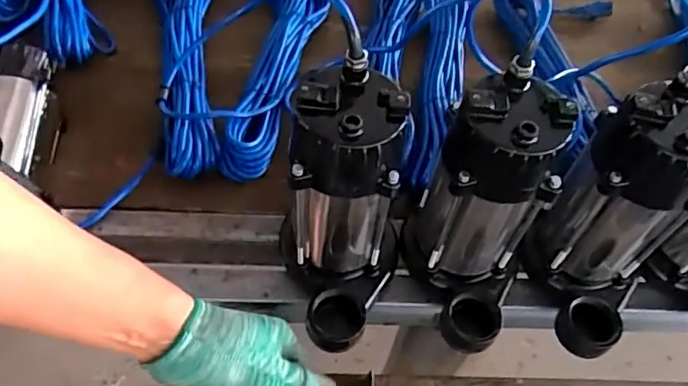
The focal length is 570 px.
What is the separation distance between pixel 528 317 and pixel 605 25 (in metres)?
0.549

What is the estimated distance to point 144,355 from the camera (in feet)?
1.362

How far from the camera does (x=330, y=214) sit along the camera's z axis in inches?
22.09

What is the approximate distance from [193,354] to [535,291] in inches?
14.84

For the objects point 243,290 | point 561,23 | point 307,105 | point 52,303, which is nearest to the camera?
point 52,303

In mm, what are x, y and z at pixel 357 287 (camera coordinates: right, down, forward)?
(13, 95, 570)

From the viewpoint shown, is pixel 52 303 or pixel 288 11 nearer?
pixel 52 303

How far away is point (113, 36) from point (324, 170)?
1.696ft

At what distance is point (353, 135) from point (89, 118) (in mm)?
470

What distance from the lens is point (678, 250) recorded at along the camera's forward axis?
61.0 cm

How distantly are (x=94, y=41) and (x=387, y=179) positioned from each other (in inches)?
21.06

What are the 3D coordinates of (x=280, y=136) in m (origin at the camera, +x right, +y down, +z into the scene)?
(-0.077, -0.069, 0.698)

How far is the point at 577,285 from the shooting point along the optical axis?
0.585m

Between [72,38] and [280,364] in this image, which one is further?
[72,38]

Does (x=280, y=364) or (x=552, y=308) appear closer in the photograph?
(x=280, y=364)

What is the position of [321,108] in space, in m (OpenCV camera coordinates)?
(-0.017, -0.064, 0.435)

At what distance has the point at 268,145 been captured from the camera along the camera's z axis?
2.204 ft

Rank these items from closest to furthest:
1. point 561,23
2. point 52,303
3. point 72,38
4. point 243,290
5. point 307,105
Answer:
point 52,303 < point 307,105 < point 243,290 < point 72,38 < point 561,23

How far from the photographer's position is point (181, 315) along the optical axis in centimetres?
41.1

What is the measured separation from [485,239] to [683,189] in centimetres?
17.7

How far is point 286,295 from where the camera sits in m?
0.586

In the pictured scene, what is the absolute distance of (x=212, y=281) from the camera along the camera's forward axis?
59.4 cm

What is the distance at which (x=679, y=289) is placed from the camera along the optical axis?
0.610 meters
